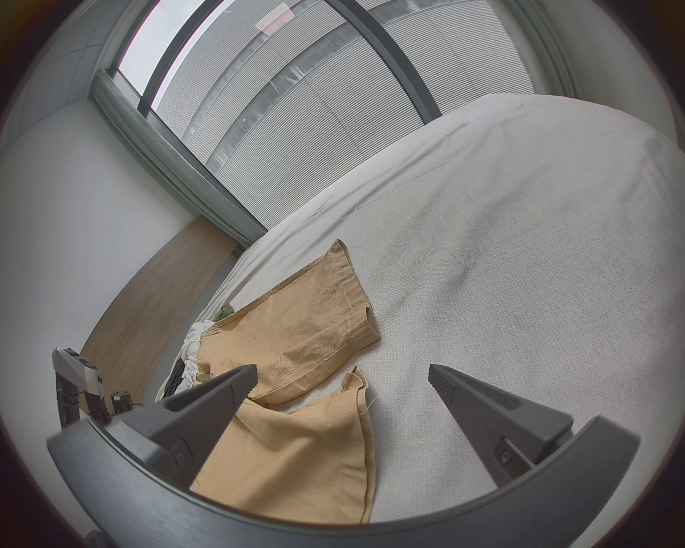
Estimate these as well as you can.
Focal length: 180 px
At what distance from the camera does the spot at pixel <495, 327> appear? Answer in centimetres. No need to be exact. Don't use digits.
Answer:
Eleven centimetres.
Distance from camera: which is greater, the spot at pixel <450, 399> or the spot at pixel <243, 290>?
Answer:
The spot at pixel <243, 290>.
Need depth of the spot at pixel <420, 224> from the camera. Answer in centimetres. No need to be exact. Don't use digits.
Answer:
Twenty-four centimetres.
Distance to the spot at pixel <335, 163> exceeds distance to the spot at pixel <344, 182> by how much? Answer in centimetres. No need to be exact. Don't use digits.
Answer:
Twenty-seven centimetres.
